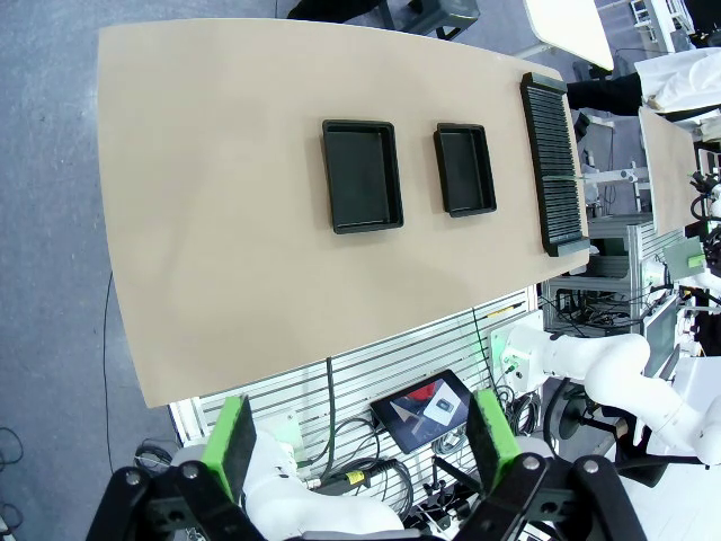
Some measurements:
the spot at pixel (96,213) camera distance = 1.226 metres
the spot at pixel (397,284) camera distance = 0.779 metres
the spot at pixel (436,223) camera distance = 0.830 metres
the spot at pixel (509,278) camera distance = 0.972 metres
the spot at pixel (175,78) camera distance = 0.530 metres
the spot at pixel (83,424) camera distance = 1.217 metres
